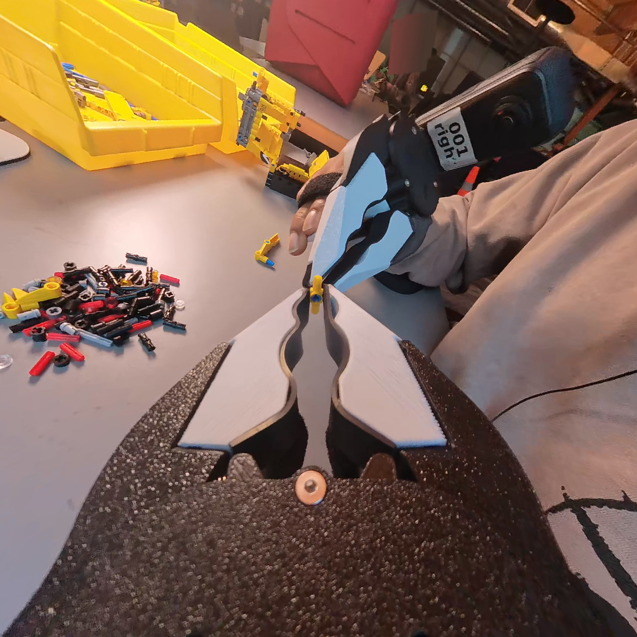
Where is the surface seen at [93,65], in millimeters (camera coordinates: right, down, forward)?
(-345, -389, 410)

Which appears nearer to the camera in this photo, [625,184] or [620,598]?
[620,598]

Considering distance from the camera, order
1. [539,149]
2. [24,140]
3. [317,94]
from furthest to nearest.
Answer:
1. [539,149]
2. [317,94]
3. [24,140]

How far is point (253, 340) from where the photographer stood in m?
0.10

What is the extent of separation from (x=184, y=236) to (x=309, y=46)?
88.0 cm

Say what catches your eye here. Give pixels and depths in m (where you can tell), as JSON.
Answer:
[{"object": "yellow parts bin", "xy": [144, 138], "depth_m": 0.302}, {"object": "partly built yellow model", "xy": [265, 124]}, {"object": "grey bench", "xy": [165, 213], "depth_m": 0.298}]

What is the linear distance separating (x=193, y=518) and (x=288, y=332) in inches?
2.45

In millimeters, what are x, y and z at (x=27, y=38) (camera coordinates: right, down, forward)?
(-232, -223, 213)

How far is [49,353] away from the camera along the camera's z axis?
16.5cm

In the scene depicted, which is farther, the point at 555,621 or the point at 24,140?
the point at 24,140

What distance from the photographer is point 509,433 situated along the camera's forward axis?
21.4 centimetres

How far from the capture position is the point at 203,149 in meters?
0.41

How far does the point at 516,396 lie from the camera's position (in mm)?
223

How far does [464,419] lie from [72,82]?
2.051ft

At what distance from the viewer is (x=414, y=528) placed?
47 mm

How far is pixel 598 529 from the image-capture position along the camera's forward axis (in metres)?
0.15

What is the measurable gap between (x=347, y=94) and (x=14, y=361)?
1.05 metres

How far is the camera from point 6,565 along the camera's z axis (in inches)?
4.46
